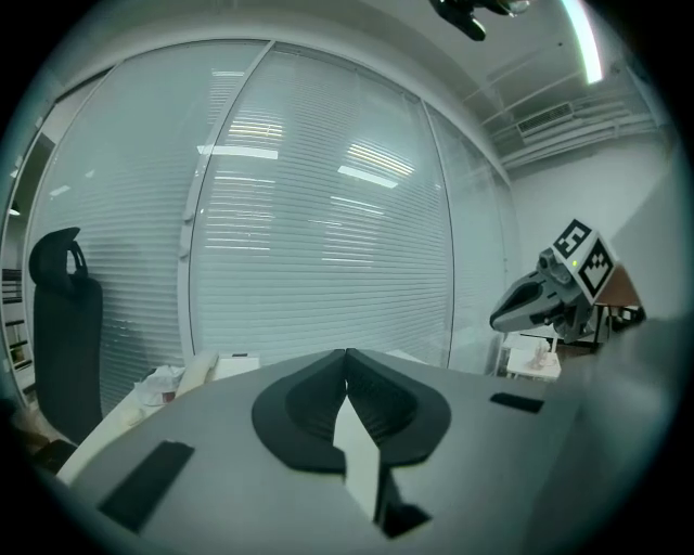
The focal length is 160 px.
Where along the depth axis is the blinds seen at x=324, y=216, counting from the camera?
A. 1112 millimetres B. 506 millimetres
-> B.
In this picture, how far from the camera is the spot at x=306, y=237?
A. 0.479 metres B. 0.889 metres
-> A.
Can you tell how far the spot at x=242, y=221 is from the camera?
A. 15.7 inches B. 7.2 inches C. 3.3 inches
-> A.
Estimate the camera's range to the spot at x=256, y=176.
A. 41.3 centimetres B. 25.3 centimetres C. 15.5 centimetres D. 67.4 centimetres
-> A.
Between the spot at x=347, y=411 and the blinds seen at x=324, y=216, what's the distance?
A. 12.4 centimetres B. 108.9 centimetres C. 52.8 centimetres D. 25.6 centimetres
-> C.
